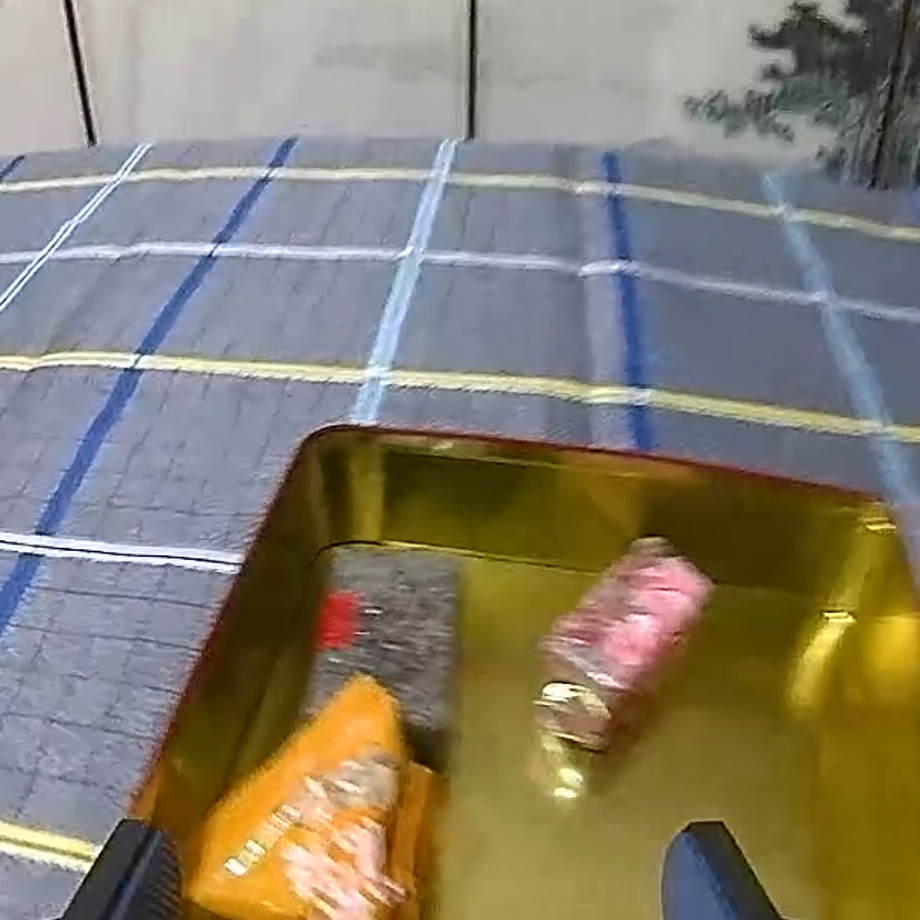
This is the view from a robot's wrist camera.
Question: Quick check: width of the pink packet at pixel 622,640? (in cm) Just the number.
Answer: 2.8

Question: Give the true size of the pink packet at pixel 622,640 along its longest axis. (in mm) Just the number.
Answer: 60

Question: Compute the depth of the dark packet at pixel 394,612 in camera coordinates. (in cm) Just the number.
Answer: 24.5

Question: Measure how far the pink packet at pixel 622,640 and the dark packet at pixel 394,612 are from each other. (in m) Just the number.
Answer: 0.060

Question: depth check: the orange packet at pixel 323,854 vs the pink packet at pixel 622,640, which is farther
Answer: pink packet

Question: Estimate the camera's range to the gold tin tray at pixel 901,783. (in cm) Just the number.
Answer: 21.3

